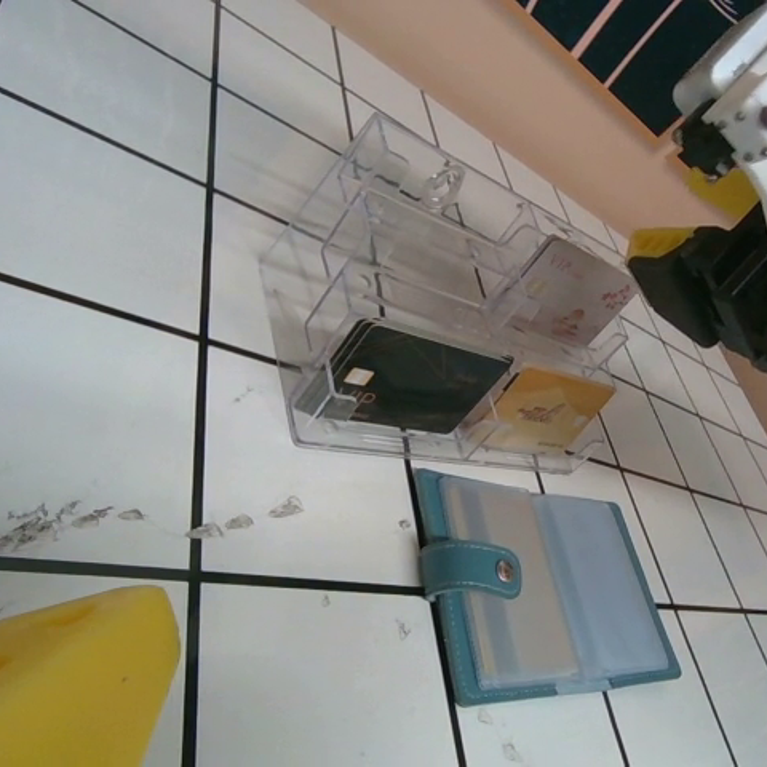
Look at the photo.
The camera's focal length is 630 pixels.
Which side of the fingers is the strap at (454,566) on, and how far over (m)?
Left by 0.012 meters.
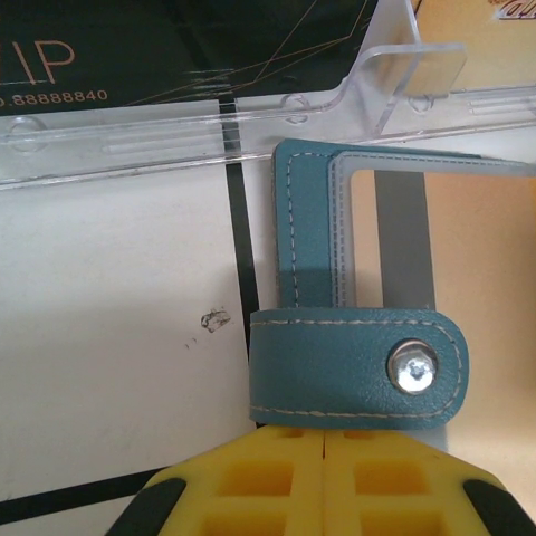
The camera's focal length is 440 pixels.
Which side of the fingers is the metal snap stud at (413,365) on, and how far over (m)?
Right by 0.015 meters.
